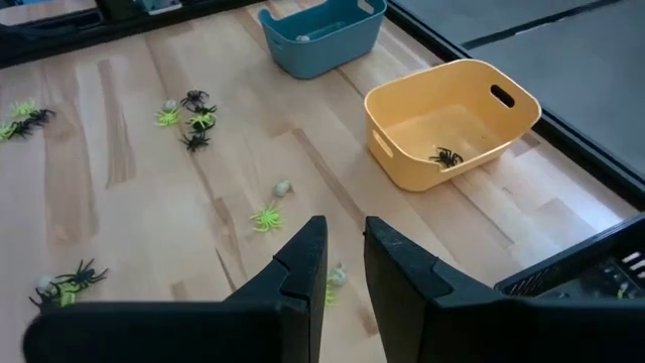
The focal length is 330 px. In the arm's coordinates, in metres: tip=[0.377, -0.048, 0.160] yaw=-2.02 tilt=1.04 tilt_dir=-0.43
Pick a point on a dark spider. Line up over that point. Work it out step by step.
Dark spider: pixel (448, 157)
Where the gripper would land: (344, 345)
Error right in the picture ≈ 0.115 m
Error up in the picture ≈ 0.172 m
Picture right, in the arm's axes = (cos(yaw), sin(yaw)) = (cos(-2.02), sin(-2.02)) = (-0.434, -0.901)
Picture up, in the arm's axes = (-sin(yaw), cos(yaw)) = (0.901, -0.434)
Move = error right × picture right + error up × picture up = 0.115 × (-0.434, -0.901) + 0.172 × (0.901, -0.434) = (0.105, -0.178) m
New position = tip + move = (0.377, -0.048) + (0.105, -0.178) = (0.482, -0.226) m
Distance to move = √(0.105² + (-0.178)²) = 0.207 m
Lined up already (within 0.02 m)? 0.207 ≥ 0.02, so no
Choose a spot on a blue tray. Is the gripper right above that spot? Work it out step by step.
Blue tray: pixel (309, 48)
Where the gripper would land: (344, 345)
Error right in the picture ≈ -0.028 m
Error up in the picture ≈ 0.297 m
Picture right, in the arm's axes = (cos(yaw), sin(yaw)) = (cos(-2.02), sin(-2.02)) = (-0.434, -0.901)
Picture up, in the arm's axes = (-sin(yaw), cos(yaw)) = (0.901, -0.434)
Move = error right × picture right + error up × picture up = -0.028 × (-0.434, -0.901) + 0.297 × (0.901, -0.434) = (0.280, -0.104) m
New position = tip + move = (0.377, -0.048) + (0.280, -0.104) = (0.657, -0.152) m
Distance to move = √(0.280² + (-0.104)²) = 0.299 m
Lined up (within 0.02 m)? 0.299 ≥ 0.02, so no
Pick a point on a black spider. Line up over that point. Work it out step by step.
Black spider: pixel (198, 141)
Where the gripper would land: (344, 345)
Error right in the picture ≈ -0.151 m
Error up in the picture ≈ 0.201 m
Picture right, in the arm's axes = (cos(yaw), sin(yaw)) = (cos(-2.02), sin(-2.02)) = (-0.434, -0.901)
Picture up, in the arm's axes = (-sin(yaw), cos(yaw)) = (0.901, -0.434)
Move = error right × picture right + error up × picture up = -0.151 × (-0.434, -0.901) + 0.201 × (0.901, -0.434) = (0.247, 0.049) m
New position = tip + move = (0.377, -0.048) + (0.247, 0.049) = (0.624, 0.001) m
Distance to move = √(0.247² + 0.049²) = 0.252 m
Lined up already (within 0.02 m)? 0.252 ≥ 0.02, so no
